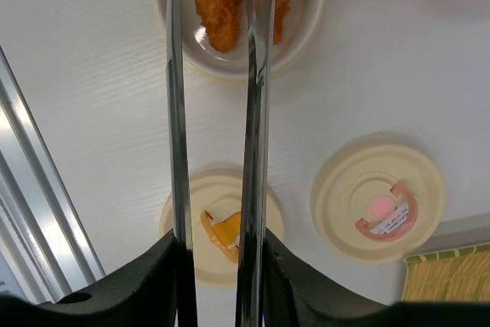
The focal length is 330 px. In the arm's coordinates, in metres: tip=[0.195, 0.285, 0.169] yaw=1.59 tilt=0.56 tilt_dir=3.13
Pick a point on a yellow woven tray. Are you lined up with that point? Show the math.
Yellow woven tray: pixel (460, 274)
Going straight down, the gripper lands at: (218, 154)
Offset right in the picture ≈ 0.231 m
Offset up in the picture ≈ -0.110 m
Picture right, in the arm's axes = (cos(yaw), sin(yaw)) = (cos(1.59), sin(1.59)) = (-0.019, 1.000)
Picture up, in the arm's axes = (-sin(yaw), cos(yaw)) = (-1.000, -0.019)
Move = offset right × picture right + offset up × picture up = 0.231 × (-0.019, 1.000) + (-0.110) × (-1.000, -0.019) = (0.106, 0.233) m
Goal = tip + move = (0.195, 0.285) + (0.106, 0.233) = (0.301, 0.518) m
Length of the move = √(0.106² + 0.233²) = 0.256 m
Lined up (within 0.02 m)? 0.256 ≥ 0.02, so no
